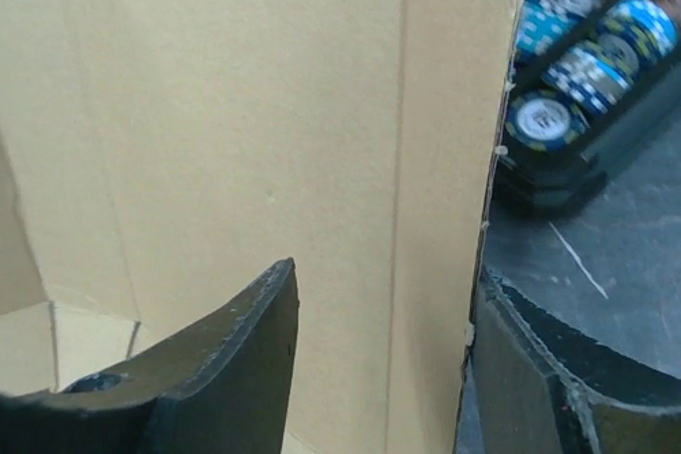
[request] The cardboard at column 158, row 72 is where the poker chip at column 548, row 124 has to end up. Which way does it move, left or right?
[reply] left
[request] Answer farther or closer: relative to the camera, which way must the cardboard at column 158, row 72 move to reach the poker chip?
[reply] farther
